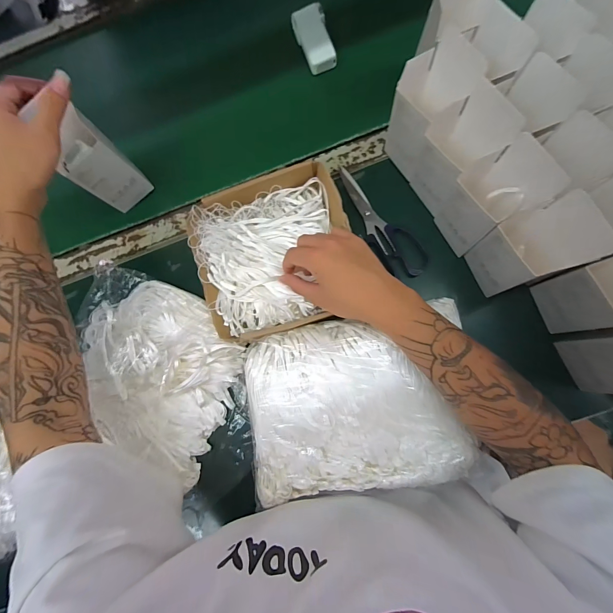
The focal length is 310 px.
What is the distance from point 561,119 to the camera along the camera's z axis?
0.934 ft

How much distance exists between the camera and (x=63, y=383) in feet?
1.05

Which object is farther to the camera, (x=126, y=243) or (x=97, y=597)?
(x=126, y=243)

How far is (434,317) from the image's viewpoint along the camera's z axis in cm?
32.0

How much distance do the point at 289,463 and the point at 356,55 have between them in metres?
0.61

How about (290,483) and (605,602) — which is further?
(290,483)

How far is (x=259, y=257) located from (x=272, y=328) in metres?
0.10

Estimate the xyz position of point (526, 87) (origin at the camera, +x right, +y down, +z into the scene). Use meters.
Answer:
(0.209, -0.208, 0.295)

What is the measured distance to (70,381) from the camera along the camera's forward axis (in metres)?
0.33

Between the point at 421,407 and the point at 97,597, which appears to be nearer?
the point at 97,597

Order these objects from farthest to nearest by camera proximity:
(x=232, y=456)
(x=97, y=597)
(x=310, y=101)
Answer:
(x=310, y=101) > (x=232, y=456) > (x=97, y=597)

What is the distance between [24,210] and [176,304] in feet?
0.59

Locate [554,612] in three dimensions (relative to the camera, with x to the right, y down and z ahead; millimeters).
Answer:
(164, 203, 204)

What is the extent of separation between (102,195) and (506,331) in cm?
60.3

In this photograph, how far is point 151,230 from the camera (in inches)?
18.25

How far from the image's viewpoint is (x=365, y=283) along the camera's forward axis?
320mm

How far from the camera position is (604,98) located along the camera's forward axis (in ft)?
0.92

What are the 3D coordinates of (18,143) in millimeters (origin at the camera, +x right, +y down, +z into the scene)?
(-293, -166, 315)

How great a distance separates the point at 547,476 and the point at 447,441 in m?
0.09

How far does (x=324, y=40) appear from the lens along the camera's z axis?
463 mm

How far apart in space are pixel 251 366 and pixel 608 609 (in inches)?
13.23

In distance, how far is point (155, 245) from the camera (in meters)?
0.46

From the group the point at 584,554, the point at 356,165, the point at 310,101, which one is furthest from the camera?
the point at 310,101
